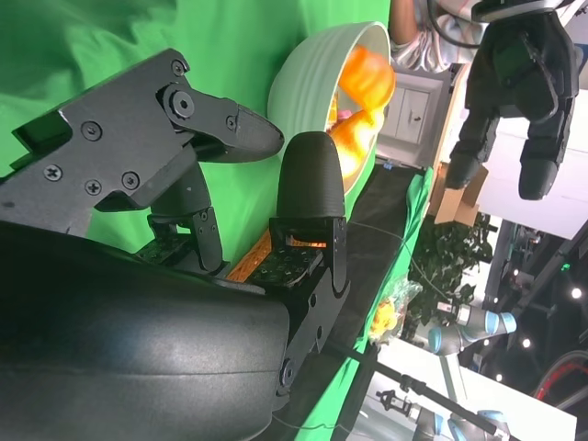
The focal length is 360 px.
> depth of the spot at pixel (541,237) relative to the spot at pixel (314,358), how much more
4.33 m
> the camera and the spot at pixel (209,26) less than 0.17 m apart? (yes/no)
No
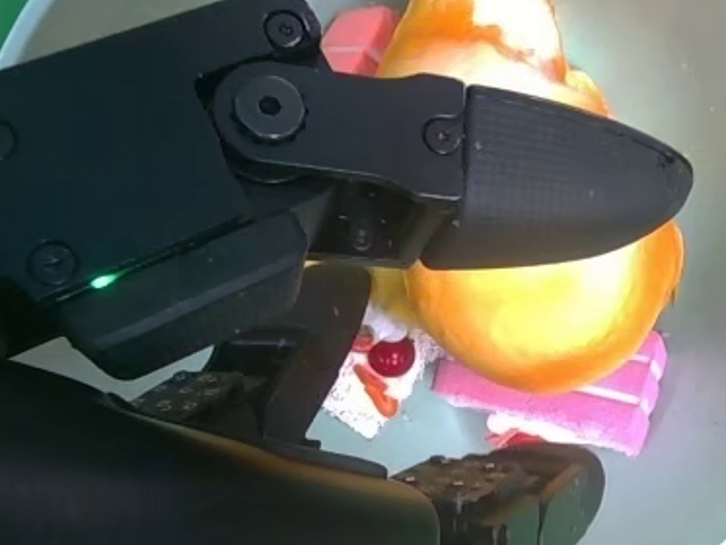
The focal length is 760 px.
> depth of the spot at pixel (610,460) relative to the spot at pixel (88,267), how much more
0.16 m
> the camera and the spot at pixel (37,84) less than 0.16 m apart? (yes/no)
Yes
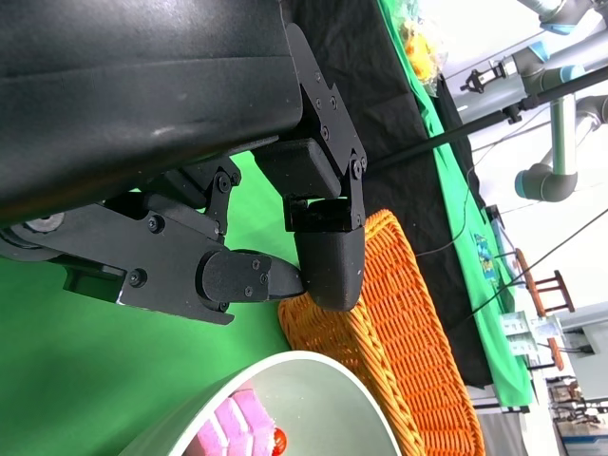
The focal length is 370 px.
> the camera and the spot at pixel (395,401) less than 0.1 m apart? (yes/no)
No
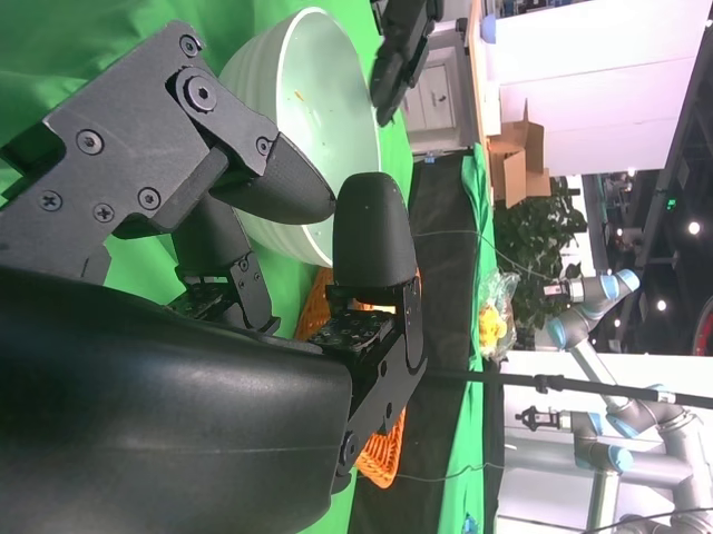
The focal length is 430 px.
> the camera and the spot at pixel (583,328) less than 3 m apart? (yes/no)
Yes
